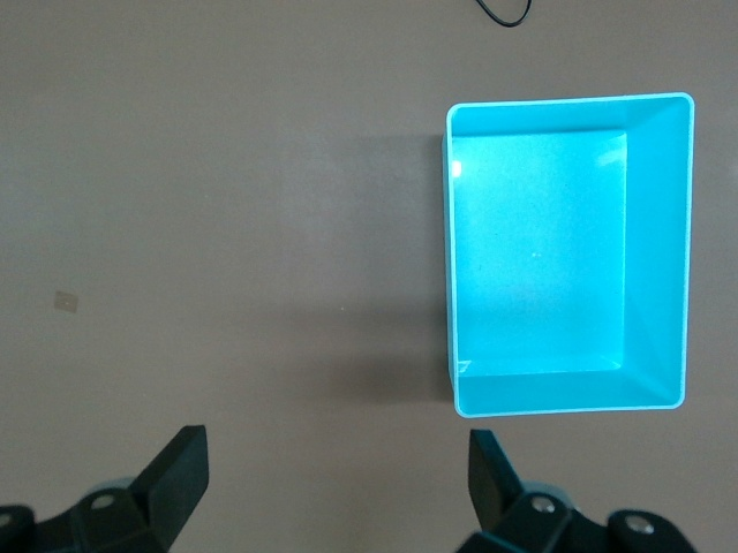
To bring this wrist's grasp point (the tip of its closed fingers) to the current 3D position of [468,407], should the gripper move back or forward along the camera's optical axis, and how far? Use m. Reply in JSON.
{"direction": "forward", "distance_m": 0.320}

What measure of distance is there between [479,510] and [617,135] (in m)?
0.53

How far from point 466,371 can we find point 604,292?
0.20 meters

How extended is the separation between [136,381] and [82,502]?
531 millimetres

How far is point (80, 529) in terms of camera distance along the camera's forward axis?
3.85 inches

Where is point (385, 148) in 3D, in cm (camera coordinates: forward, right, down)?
(53.6, 1.7, -15.7)

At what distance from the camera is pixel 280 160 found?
0.54 m

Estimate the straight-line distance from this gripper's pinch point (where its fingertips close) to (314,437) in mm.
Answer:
443

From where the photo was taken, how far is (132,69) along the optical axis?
53.0 cm

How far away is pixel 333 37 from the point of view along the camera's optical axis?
0.52m

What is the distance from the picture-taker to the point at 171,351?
0.57m

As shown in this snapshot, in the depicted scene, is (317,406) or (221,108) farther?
(317,406)

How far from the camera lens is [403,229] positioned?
1.792ft

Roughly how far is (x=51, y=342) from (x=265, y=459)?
1.031ft

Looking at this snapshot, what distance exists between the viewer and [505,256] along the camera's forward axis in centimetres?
54.7

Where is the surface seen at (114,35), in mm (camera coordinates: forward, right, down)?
(526, -306, -290)

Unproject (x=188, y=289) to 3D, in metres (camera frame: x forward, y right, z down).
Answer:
(0.558, -0.230, 0.014)

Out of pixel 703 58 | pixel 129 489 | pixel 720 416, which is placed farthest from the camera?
pixel 720 416

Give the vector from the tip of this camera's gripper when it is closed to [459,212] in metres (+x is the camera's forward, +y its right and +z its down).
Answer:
(0.378, 0.117, -0.140)

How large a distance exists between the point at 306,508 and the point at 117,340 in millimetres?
330

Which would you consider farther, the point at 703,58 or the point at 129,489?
the point at 703,58

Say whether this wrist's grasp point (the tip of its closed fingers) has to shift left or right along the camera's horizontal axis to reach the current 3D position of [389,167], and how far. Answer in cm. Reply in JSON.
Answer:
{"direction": "right", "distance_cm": 3.2}

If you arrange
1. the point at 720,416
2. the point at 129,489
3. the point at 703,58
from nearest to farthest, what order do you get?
the point at 129,489
the point at 703,58
the point at 720,416

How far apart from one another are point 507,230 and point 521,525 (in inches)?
18.83

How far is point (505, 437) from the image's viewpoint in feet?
1.88

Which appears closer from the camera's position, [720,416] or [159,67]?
[159,67]

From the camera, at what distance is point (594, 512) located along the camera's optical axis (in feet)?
1.91
